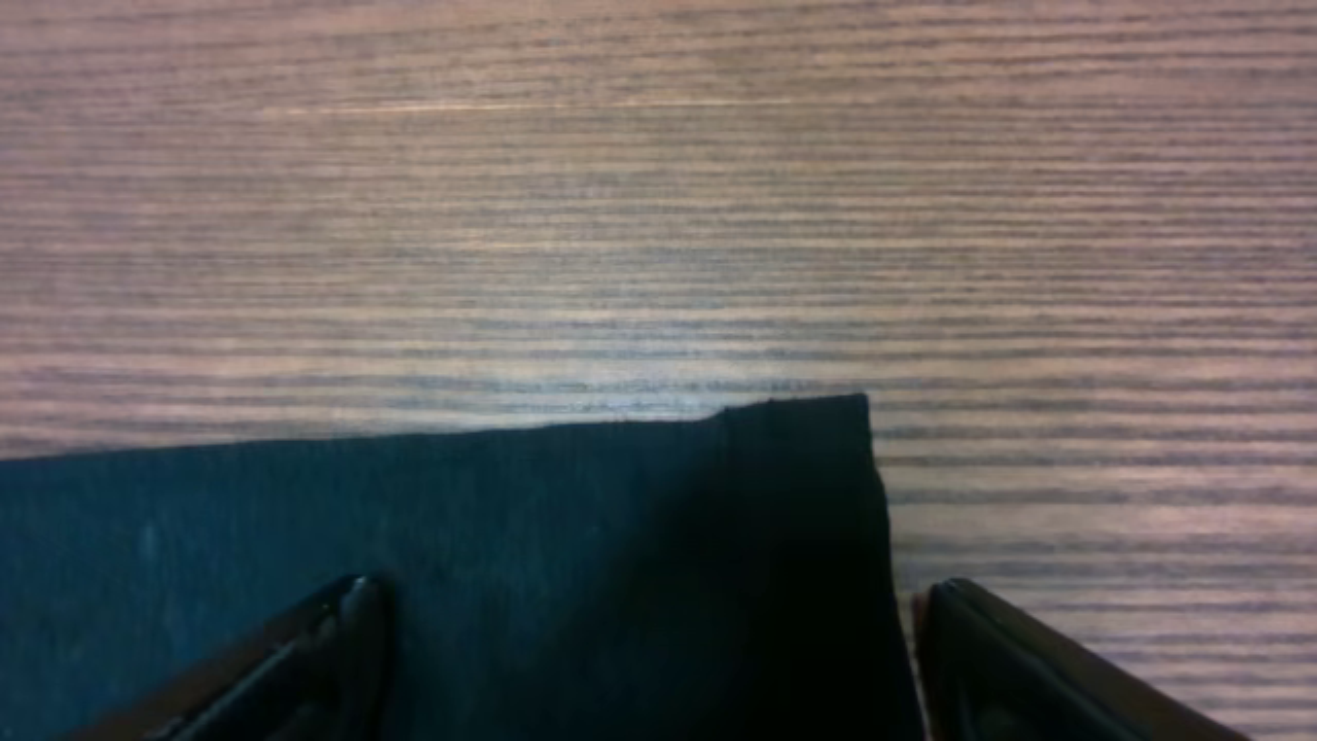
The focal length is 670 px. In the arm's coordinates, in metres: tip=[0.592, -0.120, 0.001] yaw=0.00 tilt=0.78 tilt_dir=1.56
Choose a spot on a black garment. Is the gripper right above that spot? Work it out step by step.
Black garment: at (638, 567)
Where the gripper would land: (651, 612)
Gap right in the image ≈ -0.002 m
Gap up in the image ≈ 0.007 m
Image right, in the arm's axes = (cos(yaw), sin(yaw)) = (cos(0.00), sin(0.00)) = (1.000, 0.000)
Image up, in the arm's axes = (-sin(yaw), cos(yaw)) = (0.000, 1.000)
Move = gap right * image right + gap up * image up = -0.002 * (1.000, 0.000) + 0.007 * (0.000, 1.000) = (-0.002, 0.007) m
Goal = tip + move = (0.592, -0.120) + (-0.002, 0.007) = (0.590, -0.113) m
Distance to move = sqrt((-0.002)^2 + 0.007^2) = 0.007 m
Lined up (within 0.02 m)? 0.007 < 0.02, so yes
